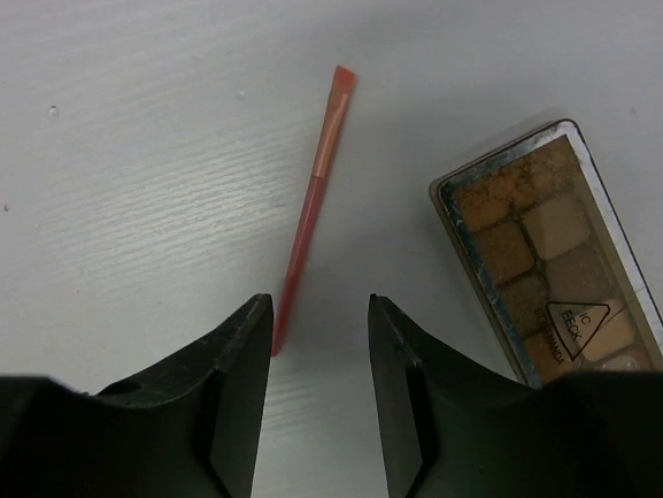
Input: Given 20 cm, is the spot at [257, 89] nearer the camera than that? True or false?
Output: True.
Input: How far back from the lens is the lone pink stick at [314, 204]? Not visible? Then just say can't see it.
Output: 15.9 cm or so.
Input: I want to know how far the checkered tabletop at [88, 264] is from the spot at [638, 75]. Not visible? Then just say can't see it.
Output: can't see it
